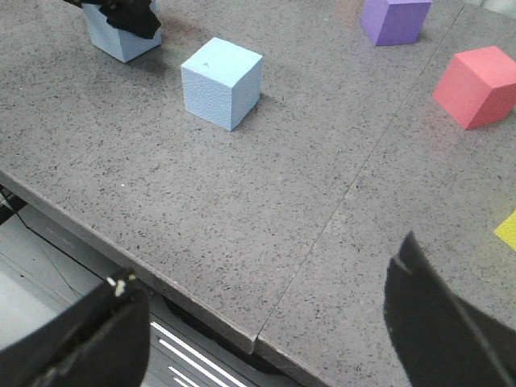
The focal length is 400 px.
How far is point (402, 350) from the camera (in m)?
0.104
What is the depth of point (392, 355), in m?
0.295
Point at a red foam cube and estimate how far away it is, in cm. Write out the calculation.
Location: (476, 90)
Endpoints: (450, 63), (510, 111)
Apparent size = √((510 - 450)² + (111 - 63)²) = 77 px
Real size ≈ 8.8 cm
Depth = focal length · real size / apparent size = 400 · 8.8 / 77 = 45.7 cm
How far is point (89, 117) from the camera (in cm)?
42.1
